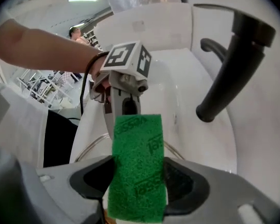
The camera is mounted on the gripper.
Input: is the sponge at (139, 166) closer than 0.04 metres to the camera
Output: No.
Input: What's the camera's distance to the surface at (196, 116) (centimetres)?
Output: 14.9
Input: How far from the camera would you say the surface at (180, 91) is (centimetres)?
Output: 19.8
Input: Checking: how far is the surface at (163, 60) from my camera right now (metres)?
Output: 0.311
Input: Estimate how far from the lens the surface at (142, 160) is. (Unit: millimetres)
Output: 91
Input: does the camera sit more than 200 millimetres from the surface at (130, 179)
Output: No.
